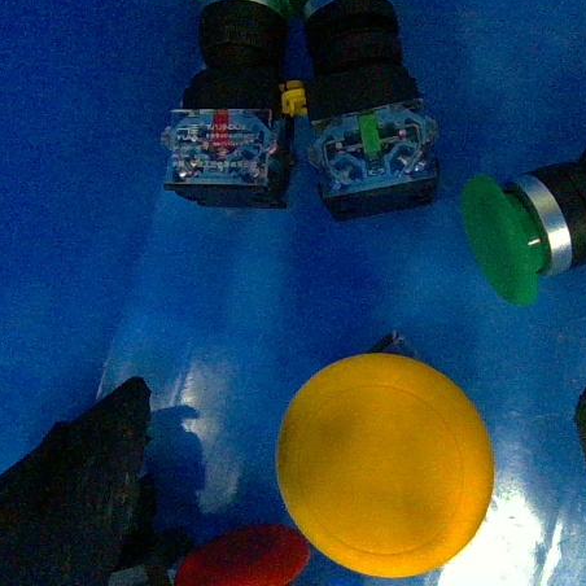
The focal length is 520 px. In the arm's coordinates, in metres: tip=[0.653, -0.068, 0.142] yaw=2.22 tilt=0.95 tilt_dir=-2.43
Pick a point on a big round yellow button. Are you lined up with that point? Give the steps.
Big round yellow button: at (385, 468)
Going straight down, the gripper lands at: (354, 388)
Offset right in the picture ≈ 0.005 m
Offset up in the picture ≈ -0.015 m
Picture right, in the arm's axes = (cos(yaw), sin(yaw)) = (cos(2.22), sin(2.22)) = (-0.605, 0.797)
Picture up, in the arm's axes = (-sin(yaw), cos(yaw)) = (-0.797, -0.605)
Move = offset right · picture right + offset up · picture up = 0.005 · (-0.605, 0.797) + (-0.015) · (-0.797, -0.605) = (0.009, 0.013) m
Goal = tip + move = (0.653, -0.068) + (0.009, 0.013) = (0.662, -0.055) m
Length of the move = √(0.009² + 0.013²) = 0.016 m
Lined up (within 0.02 m)? 0.016 < 0.02, so yes
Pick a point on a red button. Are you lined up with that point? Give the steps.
Red button: at (244, 558)
Going straight down, the gripper lands at: (354, 388)
Offset right in the picture ≈ -0.030 m
Offset up in the picture ≈ -0.033 m
Picture right, in the arm's axes = (cos(yaw), sin(yaw)) = (cos(2.22), sin(2.22)) = (-0.605, 0.797)
Picture up, in the arm's axes = (-sin(yaw), cos(yaw)) = (-0.797, -0.605)
Move = offset right · picture right + offset up · picture up = -0.030 · (-0.605, 0.797) + (-0.033) · (-0.797, -0.605) = (0.044, -0.004) m
Goal = tip + move = (0.653, -0.068) + (0.044, -0.004) = (0.697, -0.072) m
Length of the move = √(0.044² + (-0.004)²) = 0.044 m
Lined up (within 0.02 m)? 0.044 ≥ 0.02, so no
